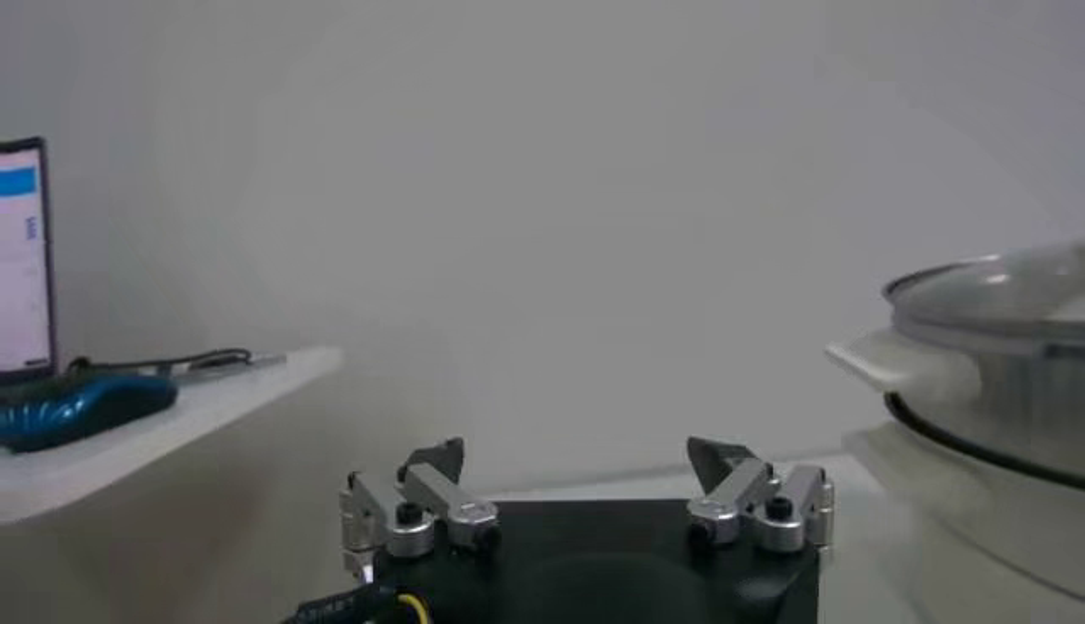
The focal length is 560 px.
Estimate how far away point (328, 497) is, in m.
0.71
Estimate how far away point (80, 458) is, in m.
0.29
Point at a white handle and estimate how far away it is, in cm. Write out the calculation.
Position in the image: (912, 368)
Opposite edges: (836, 344), (979, 392)
Span in the image = √((979 - 836)² + (392 - 344)²) = 151 px
Physical span ≈ 8.2 cm
Distance = focal length × physical span / span in the image = 560 × 8.2 / 151 = 30.4 cm
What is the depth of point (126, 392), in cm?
36.2
